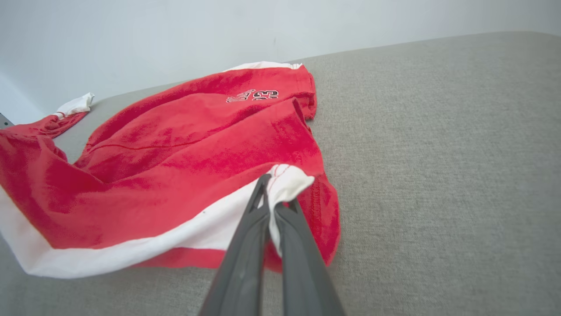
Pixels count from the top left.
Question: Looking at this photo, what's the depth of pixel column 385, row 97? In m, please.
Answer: 0.227 meters

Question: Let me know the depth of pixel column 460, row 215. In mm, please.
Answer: 133 millimeters

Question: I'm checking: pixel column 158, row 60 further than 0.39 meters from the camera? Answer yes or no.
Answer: Yes

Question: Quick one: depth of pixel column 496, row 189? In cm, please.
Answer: 13.8 centimeters

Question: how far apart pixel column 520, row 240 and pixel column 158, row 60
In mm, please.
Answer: 837 millimeters

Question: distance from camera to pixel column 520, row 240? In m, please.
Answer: 0.116 meters

